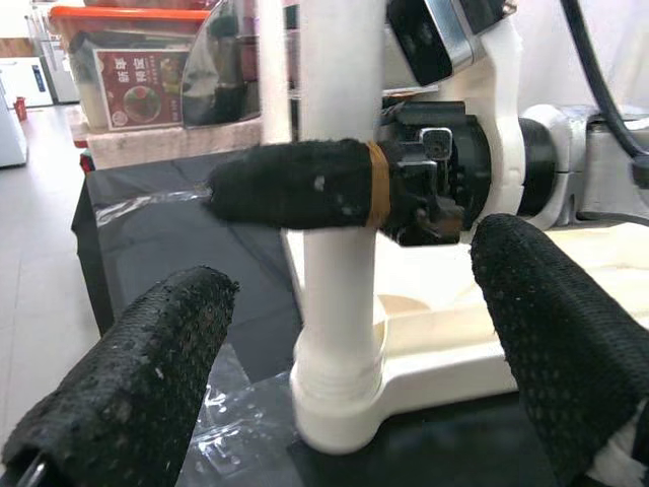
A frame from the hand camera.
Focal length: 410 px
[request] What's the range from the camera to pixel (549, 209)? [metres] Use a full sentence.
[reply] The depth of pixel (549, 209) is 0.193 m.
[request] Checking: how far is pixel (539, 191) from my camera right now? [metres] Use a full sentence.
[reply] Seen from the camera, pixel (539, 191) lies at a depth of 0.187 m.
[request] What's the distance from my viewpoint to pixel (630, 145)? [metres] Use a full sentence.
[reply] Measured from the camera, pixel (630, 145) is 0.166 m away.
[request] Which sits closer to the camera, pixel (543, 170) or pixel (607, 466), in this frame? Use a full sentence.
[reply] Out of pixel (543, 170) and pixel (607, 466), closest to the camera is pixel (607, 466).
